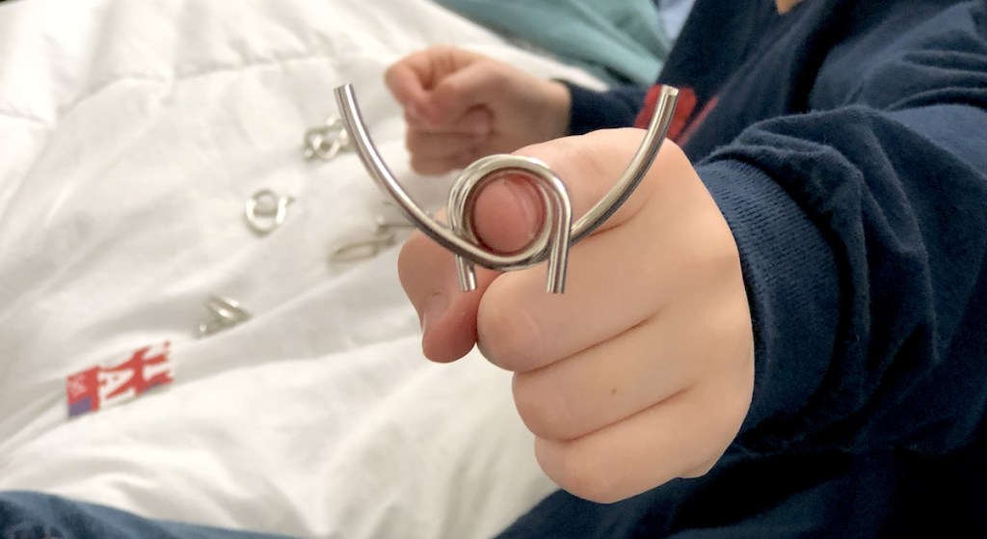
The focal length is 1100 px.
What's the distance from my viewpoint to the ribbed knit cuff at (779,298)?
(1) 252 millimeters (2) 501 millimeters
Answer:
1
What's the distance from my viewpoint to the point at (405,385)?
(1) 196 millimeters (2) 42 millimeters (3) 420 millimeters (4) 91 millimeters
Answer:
3
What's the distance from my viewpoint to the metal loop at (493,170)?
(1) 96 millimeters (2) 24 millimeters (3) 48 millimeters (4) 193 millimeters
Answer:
4
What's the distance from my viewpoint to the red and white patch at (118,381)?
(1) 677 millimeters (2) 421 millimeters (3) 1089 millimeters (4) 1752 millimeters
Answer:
2
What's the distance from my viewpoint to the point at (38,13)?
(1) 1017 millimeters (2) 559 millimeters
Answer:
2
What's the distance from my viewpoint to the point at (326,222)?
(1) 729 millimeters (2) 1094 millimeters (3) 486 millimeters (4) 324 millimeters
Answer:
3
